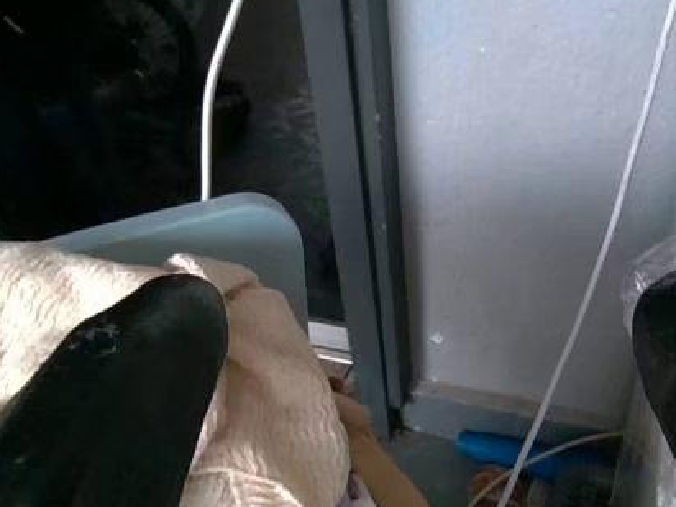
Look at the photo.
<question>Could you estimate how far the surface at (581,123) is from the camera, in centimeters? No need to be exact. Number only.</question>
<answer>64</answer>
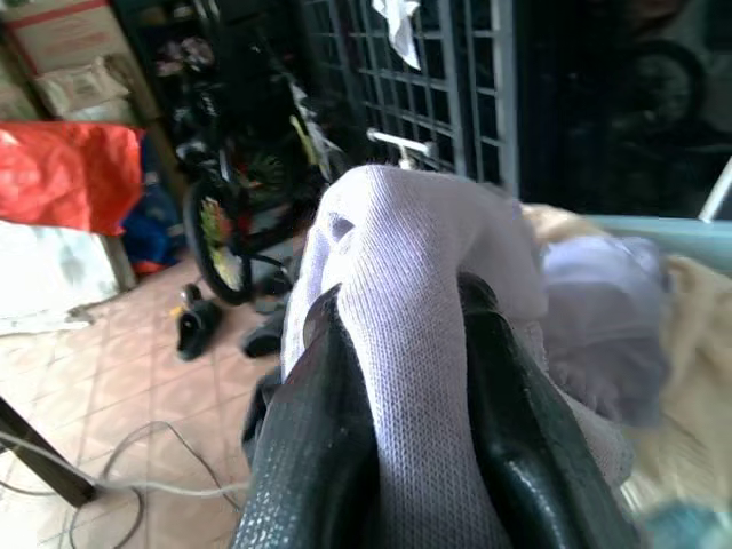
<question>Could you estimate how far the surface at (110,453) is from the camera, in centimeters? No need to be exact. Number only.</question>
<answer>109</answer>
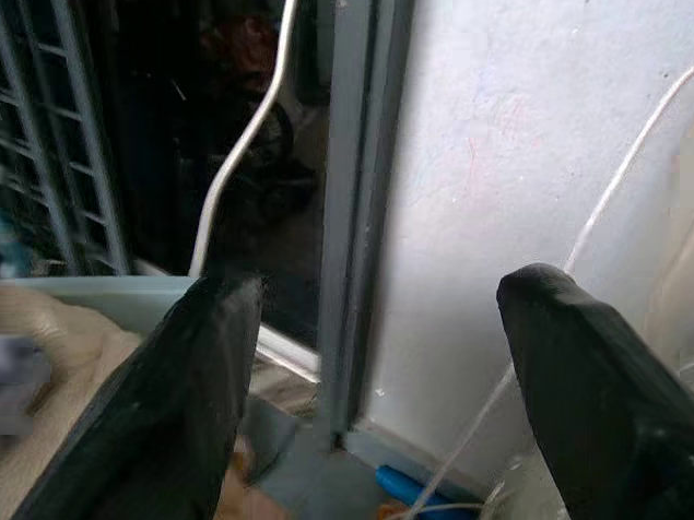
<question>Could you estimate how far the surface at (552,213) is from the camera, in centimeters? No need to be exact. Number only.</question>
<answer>49</answer>
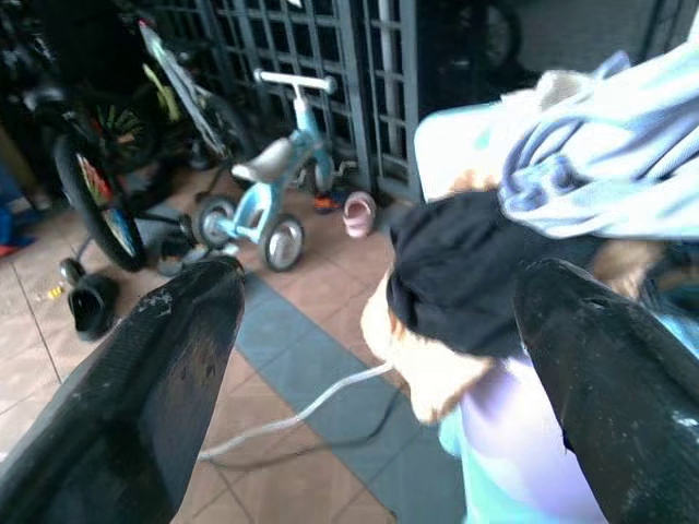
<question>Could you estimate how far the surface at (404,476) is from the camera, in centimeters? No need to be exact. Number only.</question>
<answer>82</answer>
